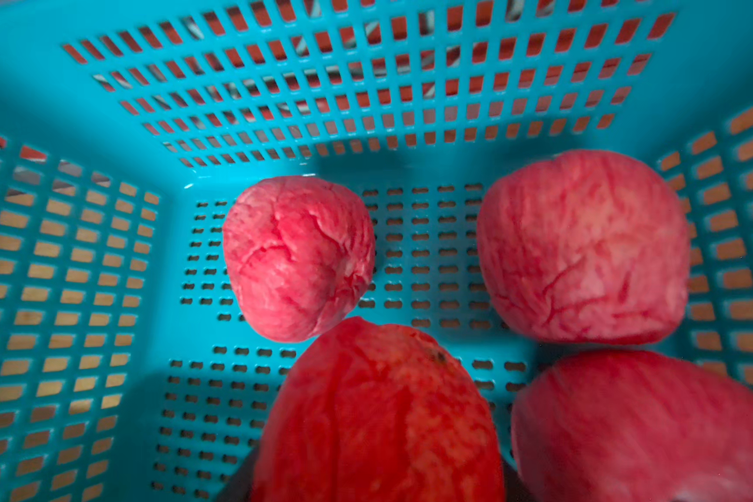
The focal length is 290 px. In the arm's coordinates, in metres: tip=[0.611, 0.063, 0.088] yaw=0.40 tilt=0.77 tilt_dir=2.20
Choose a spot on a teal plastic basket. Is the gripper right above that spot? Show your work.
Teal plastic basket: at (79, 271)
Spot straight below the gripper: (376, 421)
Gap right in the picture ≈ -0.170 m
Gap up in the picture ≈ 0.057 m
Picture right, in the arm's axes = (cos(yaw), sin(yaw)) = (cos(0.40), sin(0.40)) = (0.921, 0.389)
Picture up, in the arm's axes = (-sin(yaw), cos(yaw)) = (-0.389, 0.921)
Move = gap right × picture right + gap up × picture up = -0.170 × (0.921, 0.389) + 0.057 × (-0.389, 0.921) = (-0.179, -0.014) m
New position = tip + move = (0.611, 0.063) + (-0.179, -0.014) = (0.432, 0.049) m
Distance to move = √((-0.179)² + (-0.014)²) = 0.180 m
Lined up (within 0.02 m)? 0.180 ≥ 0.02, so no
